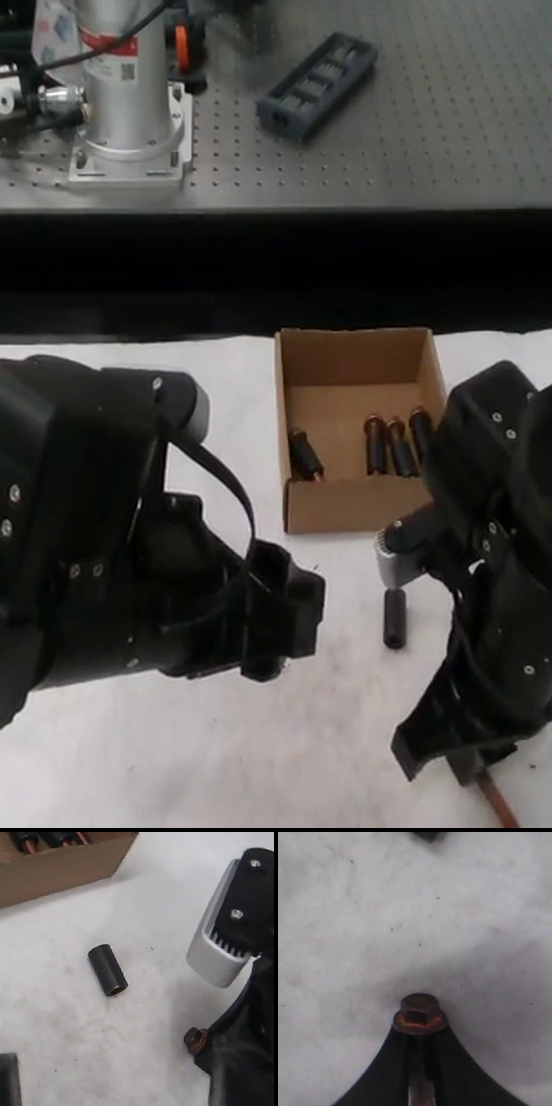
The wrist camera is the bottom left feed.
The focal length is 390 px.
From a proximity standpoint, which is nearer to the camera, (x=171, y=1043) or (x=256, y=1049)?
(x=256, y=1049)

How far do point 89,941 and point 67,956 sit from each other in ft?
0.083

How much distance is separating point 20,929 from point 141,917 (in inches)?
4.22

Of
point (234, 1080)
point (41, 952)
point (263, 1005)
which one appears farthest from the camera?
point (41, 952)

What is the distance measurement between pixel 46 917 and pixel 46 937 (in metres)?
0.019

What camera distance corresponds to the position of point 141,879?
36.4 cm

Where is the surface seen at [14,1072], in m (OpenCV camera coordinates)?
(-0.034, 0.029, 0.109)

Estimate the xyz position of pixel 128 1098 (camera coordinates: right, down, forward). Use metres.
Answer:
(-0.005, 0.082, 0.250)

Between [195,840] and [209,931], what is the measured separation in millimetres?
285

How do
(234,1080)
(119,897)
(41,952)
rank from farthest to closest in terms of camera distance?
(119,897), (41,952), (234,1080)

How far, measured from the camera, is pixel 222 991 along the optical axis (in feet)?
1.103

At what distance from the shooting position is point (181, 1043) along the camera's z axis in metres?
0.290

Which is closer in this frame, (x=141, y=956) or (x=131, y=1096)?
(x=131, y=1096)

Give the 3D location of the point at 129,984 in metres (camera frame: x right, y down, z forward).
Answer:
(-0.006, 0.012, 0.296)

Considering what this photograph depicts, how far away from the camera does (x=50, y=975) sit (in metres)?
0.268

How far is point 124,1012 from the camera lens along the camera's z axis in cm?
28.1

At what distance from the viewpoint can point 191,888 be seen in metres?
0.389

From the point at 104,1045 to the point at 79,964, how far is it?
0.062 m

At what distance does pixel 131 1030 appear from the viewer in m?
0.275

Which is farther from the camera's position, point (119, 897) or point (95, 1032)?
point (119, 897)

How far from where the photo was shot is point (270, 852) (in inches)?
8.19

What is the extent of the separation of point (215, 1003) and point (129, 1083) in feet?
0.357

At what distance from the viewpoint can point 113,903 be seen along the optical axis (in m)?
0.333
